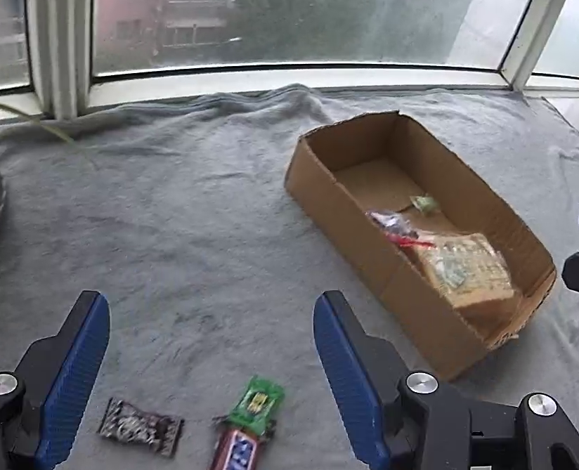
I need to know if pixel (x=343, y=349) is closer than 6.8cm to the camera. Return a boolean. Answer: false
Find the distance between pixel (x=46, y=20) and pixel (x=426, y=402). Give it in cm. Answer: ~42.0cm
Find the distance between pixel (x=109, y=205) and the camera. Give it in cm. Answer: ~36.2cm
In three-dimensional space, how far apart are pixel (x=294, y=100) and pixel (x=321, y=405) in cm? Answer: ~37.5cm
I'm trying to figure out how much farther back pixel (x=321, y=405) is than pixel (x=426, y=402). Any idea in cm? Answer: ~22.4cm
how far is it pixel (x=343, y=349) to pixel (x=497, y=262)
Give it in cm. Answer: ~34.4cm
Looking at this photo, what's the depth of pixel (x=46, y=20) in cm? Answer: ~32.1cm
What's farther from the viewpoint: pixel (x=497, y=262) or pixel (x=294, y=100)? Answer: pixel (x=294, y=100)
